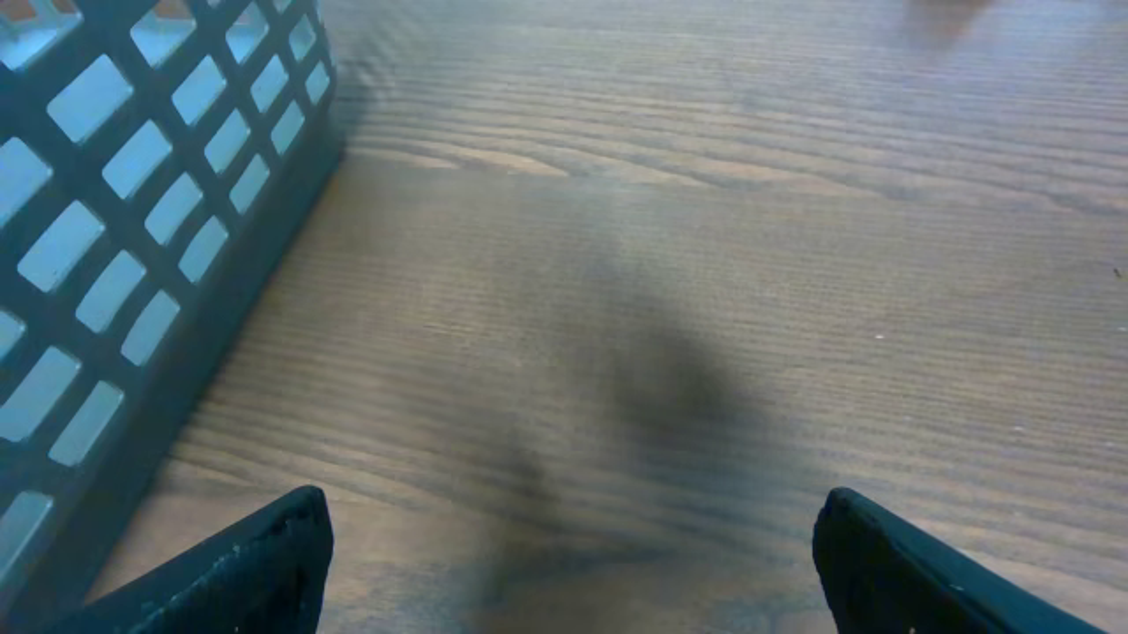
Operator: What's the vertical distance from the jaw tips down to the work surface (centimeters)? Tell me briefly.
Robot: I'd estimate 11.3cm.
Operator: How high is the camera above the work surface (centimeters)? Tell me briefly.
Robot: The camera is at 21.1cm.
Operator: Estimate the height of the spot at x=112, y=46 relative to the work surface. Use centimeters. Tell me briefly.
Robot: Its height is 12.1cm.
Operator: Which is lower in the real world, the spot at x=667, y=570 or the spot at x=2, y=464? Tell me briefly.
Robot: The spot at x=667, y=570 is lower.
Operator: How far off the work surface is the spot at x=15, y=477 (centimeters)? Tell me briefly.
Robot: It's 6.2cm up.
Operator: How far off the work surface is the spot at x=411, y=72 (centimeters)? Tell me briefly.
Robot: Its height is 0.0cm.
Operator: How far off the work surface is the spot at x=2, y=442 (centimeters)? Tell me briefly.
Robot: Its height is 7.2cm.
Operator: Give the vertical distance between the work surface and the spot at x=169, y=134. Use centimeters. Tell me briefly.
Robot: It's 9.1cm up.
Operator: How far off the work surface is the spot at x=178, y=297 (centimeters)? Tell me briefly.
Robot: Its height is 4.7cm.
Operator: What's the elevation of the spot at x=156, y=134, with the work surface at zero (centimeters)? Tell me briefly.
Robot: Its height is 9.4cm.
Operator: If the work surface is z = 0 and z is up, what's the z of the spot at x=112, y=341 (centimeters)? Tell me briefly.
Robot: It's 6.1cm up.
